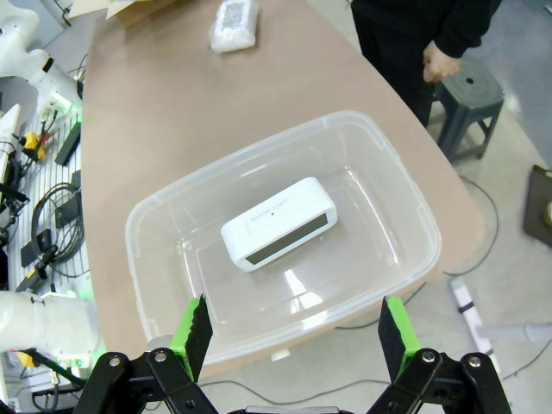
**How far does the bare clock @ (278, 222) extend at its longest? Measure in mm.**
133 millimetres

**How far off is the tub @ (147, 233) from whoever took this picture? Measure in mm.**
382 millimetres

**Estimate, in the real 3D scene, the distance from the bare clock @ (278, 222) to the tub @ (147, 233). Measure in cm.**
17.3 centimetres

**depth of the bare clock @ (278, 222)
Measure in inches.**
13.8 inches

